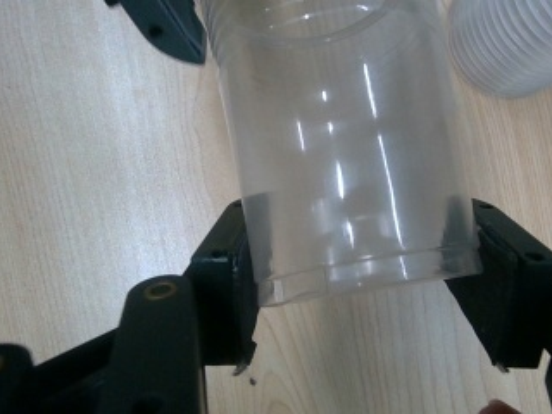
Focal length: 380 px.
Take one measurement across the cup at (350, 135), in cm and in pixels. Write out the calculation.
Real span ≈ 4.8 cm
Endpoints: (235, 154), (451, 119)
Apparent span = √((451 − 235)² + (154 − 119)²) = 219 px
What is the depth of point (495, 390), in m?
0.206
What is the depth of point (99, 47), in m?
0.177
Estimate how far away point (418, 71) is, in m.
0.078
